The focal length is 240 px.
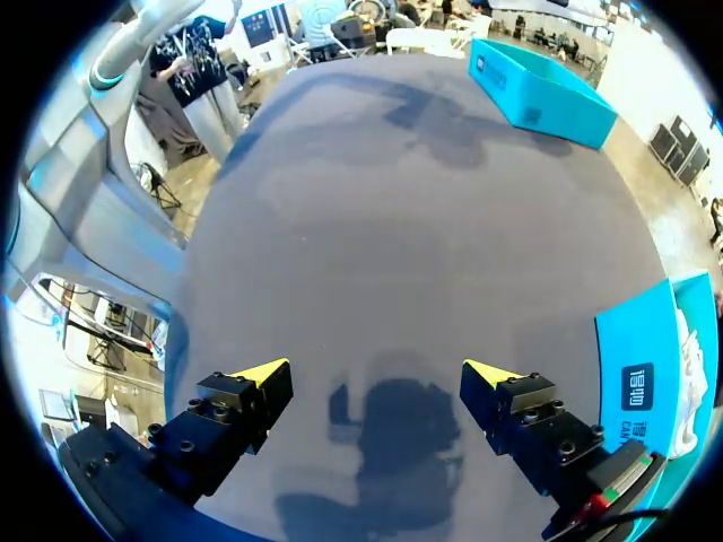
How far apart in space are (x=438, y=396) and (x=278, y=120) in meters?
0.634

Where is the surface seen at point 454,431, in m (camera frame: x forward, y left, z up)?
(0.200, -0.080, -0.160)

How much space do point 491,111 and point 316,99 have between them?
43.0 centimetres

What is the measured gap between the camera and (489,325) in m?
0.238

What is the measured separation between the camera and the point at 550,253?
0.261 meters

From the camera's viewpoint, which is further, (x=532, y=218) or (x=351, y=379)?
(x=532, y=218)

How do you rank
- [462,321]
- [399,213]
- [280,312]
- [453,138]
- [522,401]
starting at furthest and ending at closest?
1. [453,138]
2. [399,213]
3. [280,312]
4. [462,321]
5. [522,401]

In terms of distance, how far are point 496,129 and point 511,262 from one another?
1.017 ft

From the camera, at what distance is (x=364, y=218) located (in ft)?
1.001

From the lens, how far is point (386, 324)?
0.824ft

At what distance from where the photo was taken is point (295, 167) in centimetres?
36.3

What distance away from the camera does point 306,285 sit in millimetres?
277

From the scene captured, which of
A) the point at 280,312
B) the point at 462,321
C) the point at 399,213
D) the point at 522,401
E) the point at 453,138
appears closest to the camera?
the point at 522,401

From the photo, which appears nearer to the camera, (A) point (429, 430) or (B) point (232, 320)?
(A) point (429, 430)

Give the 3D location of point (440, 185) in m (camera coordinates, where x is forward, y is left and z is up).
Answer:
(0.316, -0.090, 0.133)

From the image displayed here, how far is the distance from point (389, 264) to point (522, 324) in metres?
0.174

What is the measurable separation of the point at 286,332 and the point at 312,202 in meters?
0.187

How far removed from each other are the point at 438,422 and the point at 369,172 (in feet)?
1.135

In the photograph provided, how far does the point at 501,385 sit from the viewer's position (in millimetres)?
76

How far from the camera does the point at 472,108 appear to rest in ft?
1.319

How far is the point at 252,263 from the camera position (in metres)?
0.297

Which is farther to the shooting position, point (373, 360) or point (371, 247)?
point (371, 247)

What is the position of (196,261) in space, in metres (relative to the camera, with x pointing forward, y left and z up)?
(0.312, 0.303, 0.027)
